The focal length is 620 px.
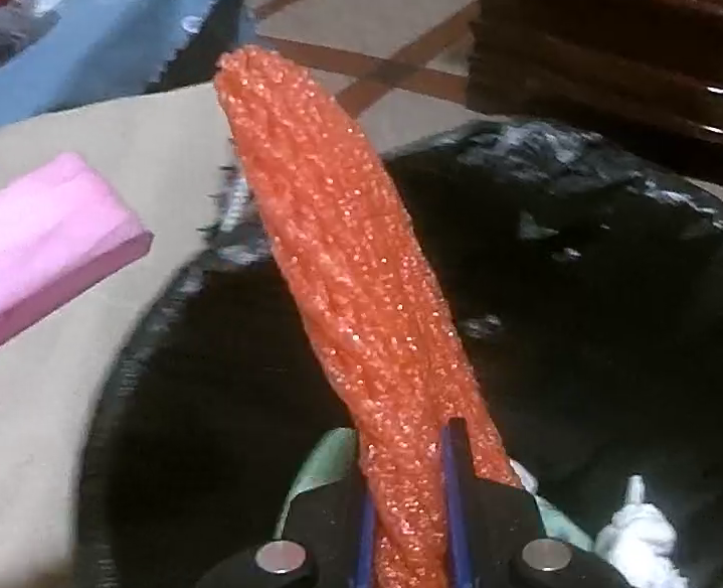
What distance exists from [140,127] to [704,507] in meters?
0.491

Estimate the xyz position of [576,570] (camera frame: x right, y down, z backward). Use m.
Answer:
(0.028, 0.037, -0.073)

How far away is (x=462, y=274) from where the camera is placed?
350 millimetres

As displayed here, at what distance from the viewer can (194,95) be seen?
521mm

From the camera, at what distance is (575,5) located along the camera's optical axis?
3.249 ft

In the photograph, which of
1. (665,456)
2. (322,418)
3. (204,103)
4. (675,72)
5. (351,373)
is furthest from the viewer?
(675,72)

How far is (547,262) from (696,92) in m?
0.840

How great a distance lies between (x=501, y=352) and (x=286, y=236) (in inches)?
10.66

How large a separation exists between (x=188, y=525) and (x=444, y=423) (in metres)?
0.196

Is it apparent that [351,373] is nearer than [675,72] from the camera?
Yes

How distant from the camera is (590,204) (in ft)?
0.963

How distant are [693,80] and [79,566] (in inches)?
43.06

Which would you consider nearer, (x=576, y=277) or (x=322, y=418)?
(x=576, y=277)

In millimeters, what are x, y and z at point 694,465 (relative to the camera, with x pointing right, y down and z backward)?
(158, 84, -258)

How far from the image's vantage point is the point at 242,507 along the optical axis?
0.934ft

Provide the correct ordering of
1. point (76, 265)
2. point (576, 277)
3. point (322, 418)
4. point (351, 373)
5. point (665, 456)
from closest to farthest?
point (351, 373), point (76, 265), point (665, 456), point (576, 277), point (322, 418)

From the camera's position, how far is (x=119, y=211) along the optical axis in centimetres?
15.5

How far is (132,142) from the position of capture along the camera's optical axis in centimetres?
47.4

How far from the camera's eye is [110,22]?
29.27 inches

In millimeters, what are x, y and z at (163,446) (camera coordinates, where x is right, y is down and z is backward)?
(-91, 69, -265)

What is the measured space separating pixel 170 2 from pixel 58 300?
0.913 meters

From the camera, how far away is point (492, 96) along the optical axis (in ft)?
4.176
